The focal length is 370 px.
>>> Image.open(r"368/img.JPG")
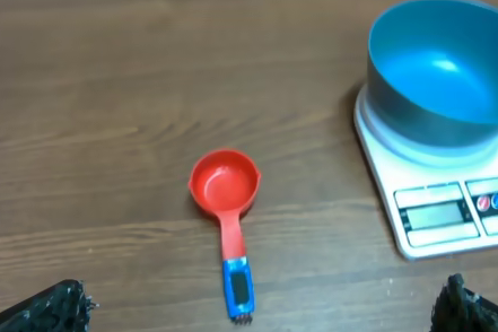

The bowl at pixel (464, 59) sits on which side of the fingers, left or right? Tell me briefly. Hmm, right.
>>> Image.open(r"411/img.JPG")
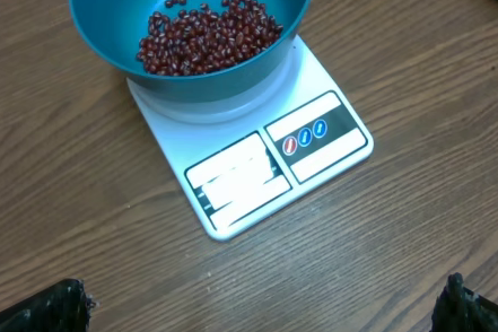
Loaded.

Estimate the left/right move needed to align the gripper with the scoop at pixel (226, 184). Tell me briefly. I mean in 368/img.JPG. That's 4.0 cm left.
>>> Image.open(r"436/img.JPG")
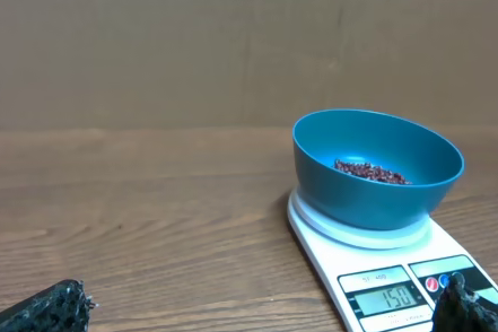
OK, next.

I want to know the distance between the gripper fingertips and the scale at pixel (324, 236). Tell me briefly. Roughly 26.6 cm.
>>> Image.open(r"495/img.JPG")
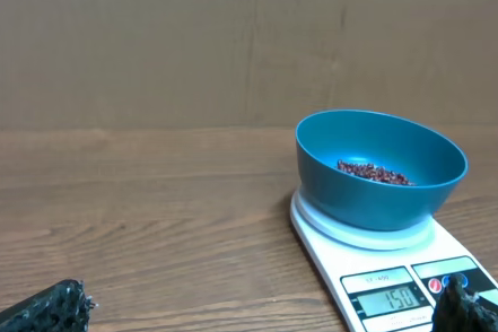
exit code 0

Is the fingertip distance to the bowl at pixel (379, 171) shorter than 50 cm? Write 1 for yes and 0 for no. 1
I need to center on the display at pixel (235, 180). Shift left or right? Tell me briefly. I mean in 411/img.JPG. The answer is left.
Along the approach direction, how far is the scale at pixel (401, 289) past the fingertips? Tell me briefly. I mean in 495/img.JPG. Around 16.4 cm forward.
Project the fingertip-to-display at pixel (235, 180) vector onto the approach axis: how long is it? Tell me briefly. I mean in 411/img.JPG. Close to 18.3 cm.
